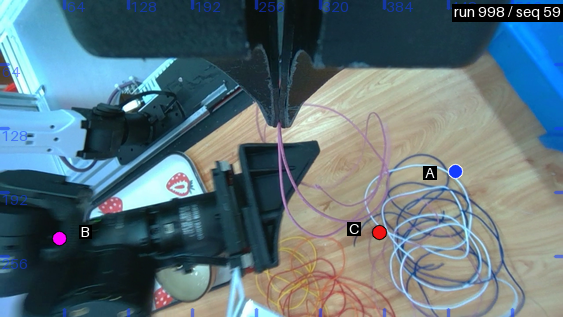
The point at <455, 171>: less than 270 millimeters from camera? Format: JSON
{"result": false}
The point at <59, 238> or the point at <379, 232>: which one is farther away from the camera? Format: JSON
{"result": "point at <379, 232>"}
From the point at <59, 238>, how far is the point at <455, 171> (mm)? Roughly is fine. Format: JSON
{"result_mm": 424}
